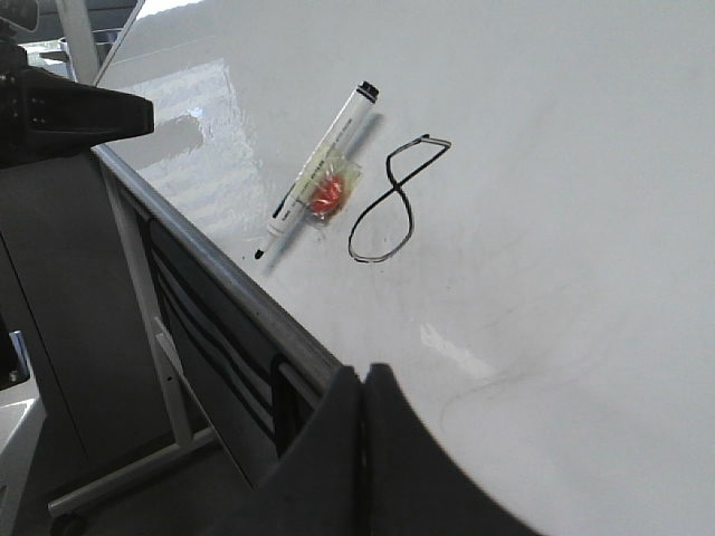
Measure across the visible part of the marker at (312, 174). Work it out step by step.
Physical span ≈ 14.8 cm
Edge pixels: (257, 258), (372, 86)
Span in pixels = √((372 - 257)² + (258 - 86)²) = 207 px
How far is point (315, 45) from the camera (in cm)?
45.6
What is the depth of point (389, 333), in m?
0.30
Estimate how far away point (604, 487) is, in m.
0.21
